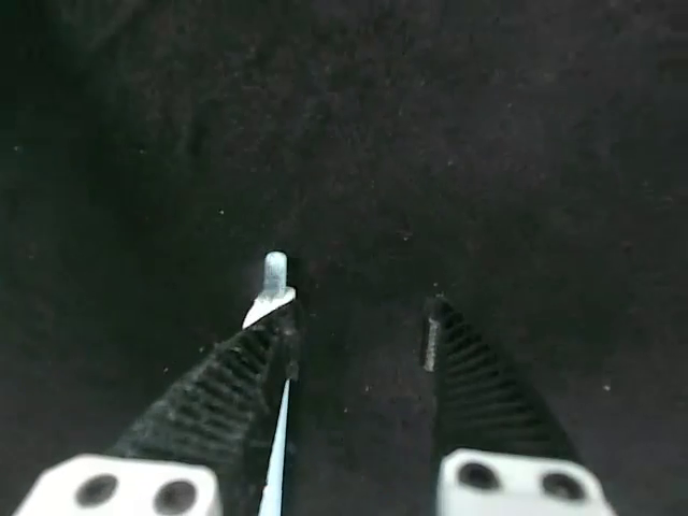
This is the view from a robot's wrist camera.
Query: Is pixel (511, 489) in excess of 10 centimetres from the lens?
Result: No
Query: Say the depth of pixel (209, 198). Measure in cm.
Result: 12.6
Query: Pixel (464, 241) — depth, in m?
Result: 0.128
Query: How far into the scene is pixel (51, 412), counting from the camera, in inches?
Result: 5.8
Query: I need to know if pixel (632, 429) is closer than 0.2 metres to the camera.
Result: Yes
